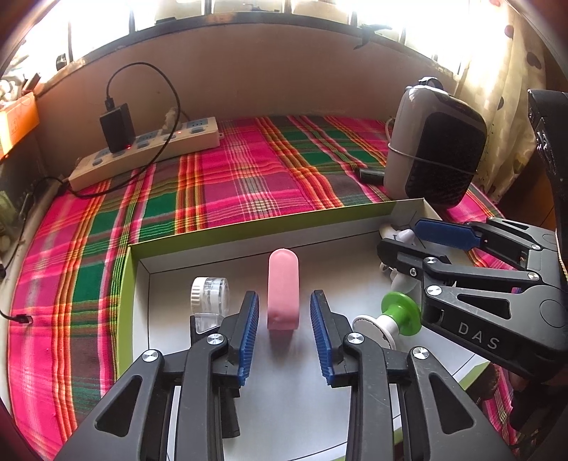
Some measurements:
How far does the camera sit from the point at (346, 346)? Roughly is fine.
0.08 m
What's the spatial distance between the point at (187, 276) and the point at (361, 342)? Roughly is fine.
0.12 m
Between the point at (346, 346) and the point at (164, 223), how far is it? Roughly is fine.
0.18 m
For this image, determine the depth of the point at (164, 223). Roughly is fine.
0.18 m
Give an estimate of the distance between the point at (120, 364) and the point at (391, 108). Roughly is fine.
0.62 m
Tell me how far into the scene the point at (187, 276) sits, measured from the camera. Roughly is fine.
0.14 m
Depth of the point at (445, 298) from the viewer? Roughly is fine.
0.07 m
